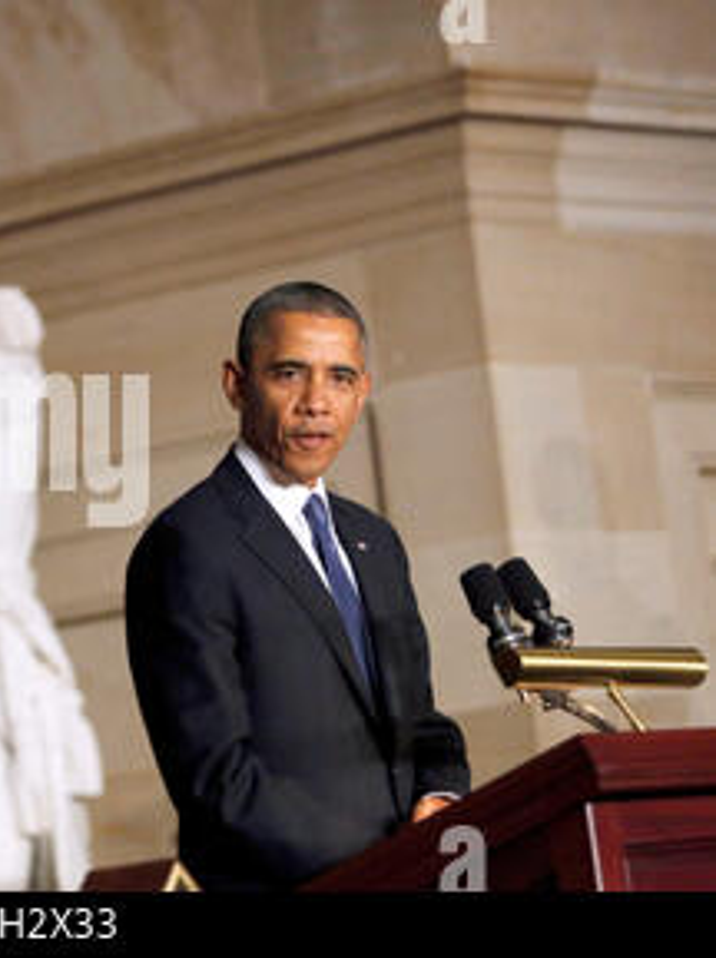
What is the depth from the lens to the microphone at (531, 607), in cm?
448.0
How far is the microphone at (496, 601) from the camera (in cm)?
446.9
